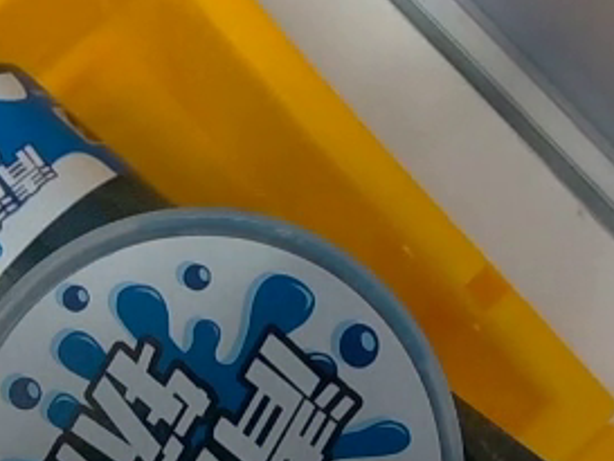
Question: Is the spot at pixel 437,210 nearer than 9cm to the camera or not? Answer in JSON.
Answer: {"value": false}

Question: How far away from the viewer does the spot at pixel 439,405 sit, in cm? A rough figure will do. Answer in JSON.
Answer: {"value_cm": 10}

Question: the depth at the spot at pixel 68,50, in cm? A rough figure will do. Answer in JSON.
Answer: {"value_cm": 24}

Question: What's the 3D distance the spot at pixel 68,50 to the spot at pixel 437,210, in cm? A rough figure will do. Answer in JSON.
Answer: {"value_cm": 12}

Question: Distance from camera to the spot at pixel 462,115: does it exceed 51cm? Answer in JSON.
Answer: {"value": false}

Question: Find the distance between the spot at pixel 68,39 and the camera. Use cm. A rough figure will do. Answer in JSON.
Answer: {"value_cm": 23}

